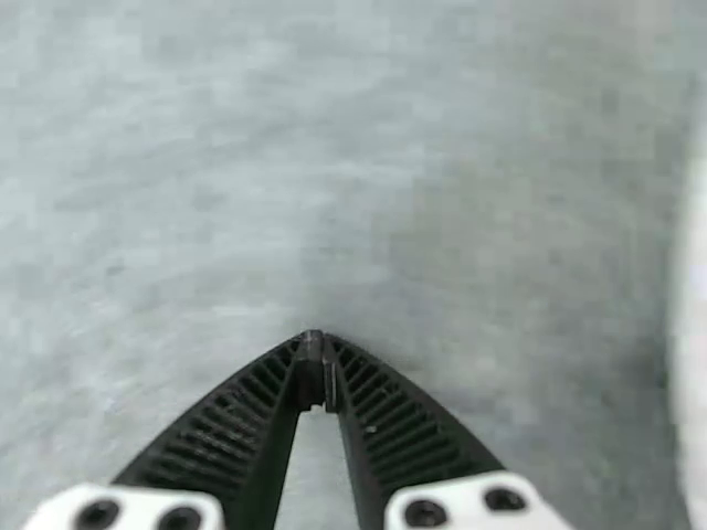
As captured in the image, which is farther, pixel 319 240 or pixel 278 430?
pixel 319 240

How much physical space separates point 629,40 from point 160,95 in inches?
4.44

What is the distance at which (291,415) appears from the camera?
0.108 m

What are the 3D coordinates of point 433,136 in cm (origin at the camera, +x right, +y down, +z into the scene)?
(2.2, -3.0, 12.3)

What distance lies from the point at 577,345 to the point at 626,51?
7.2 centimetres

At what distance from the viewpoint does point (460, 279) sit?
4.99 inches

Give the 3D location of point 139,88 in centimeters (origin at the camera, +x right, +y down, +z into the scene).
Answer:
(-4.9, -4.2, 12.2)

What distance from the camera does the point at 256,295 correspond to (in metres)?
0.128

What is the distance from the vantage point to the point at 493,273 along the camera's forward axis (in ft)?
0.414

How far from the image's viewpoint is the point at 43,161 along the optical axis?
0.409 feet

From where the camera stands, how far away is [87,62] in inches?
4.80

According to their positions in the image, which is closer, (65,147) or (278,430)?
(278,430)

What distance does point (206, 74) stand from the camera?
0.399 feet

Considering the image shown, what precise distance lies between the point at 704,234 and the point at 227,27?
4.99 inches

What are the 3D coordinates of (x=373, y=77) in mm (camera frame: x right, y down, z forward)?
(8, -44, 121)

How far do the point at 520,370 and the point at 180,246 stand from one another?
0.302 feet

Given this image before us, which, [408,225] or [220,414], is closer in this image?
[220,414]

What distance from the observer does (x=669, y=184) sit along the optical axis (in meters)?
0.123

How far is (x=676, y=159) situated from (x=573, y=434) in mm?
73

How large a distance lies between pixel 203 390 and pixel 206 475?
5.3 centimetres

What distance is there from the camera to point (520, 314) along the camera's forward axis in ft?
0.418
